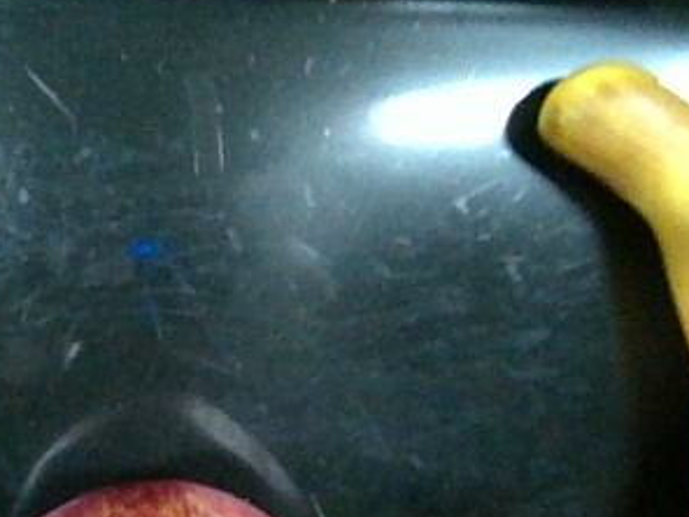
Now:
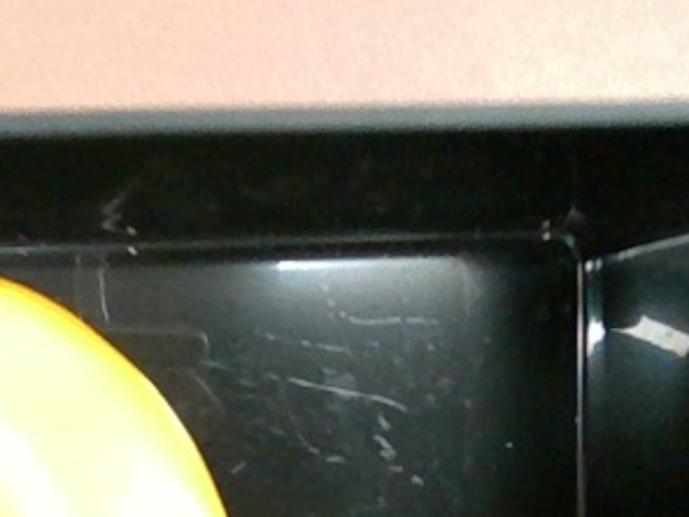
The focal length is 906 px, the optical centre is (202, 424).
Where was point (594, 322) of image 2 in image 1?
out of view
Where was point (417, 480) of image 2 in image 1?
out of view
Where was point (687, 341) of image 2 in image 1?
out of view
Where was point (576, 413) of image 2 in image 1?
out of view
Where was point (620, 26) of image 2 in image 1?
out of view
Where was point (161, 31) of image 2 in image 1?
out of view
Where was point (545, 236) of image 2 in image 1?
out of view
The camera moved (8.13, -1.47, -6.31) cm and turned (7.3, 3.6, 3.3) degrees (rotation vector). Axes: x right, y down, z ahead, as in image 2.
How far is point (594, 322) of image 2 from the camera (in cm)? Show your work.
In image 1: out of view, so can't triangulate
Depth by eye ≈ 23.9 cm
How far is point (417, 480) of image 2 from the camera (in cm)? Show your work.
In image 1: out of view, so can't triangulate
Depth by eye ≈ 24.3 cm
